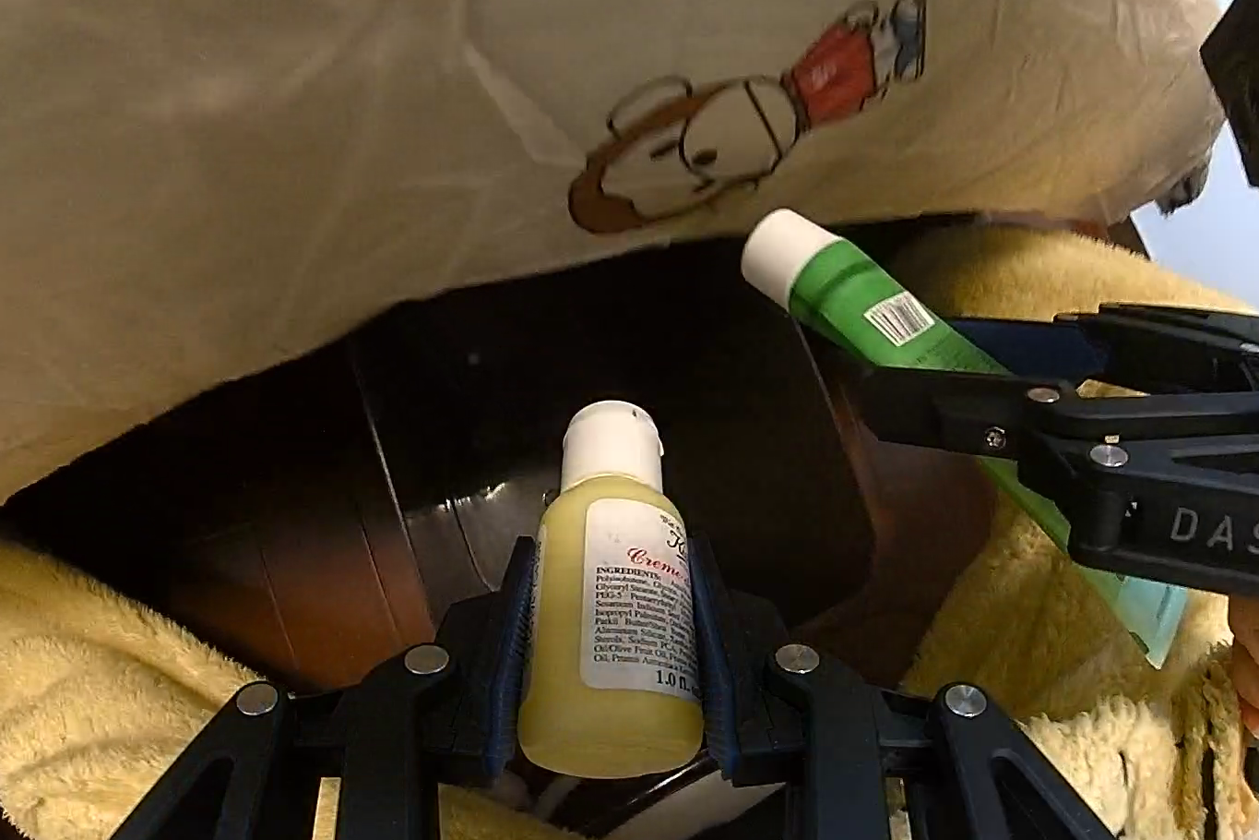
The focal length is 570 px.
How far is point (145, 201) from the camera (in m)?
0.077
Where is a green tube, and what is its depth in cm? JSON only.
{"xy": [825, 280], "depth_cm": 14.2}
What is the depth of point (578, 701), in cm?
7.5
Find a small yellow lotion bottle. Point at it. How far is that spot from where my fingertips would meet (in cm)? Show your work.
Where the fingertips would meet: pixel (614, 559), depth ≈ 13.1 cm
Small yellow lotion bottle: pixel (610, 704), depth ≈ 7.4 cm
Ahead = object depth - fingertip depth = 7.4 - 13.1 = -5.7 cm
Right of the fingertips ≈ 0.0 cm
Down from the fingertips ≈ 0.7 cm
Distance = sqrt(ahead^2 + right^2 + down^2) = sqrt((-5.7)^2 + 0.0^2 + 0.7^2) = 5.7 cm
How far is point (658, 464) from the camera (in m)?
0.126
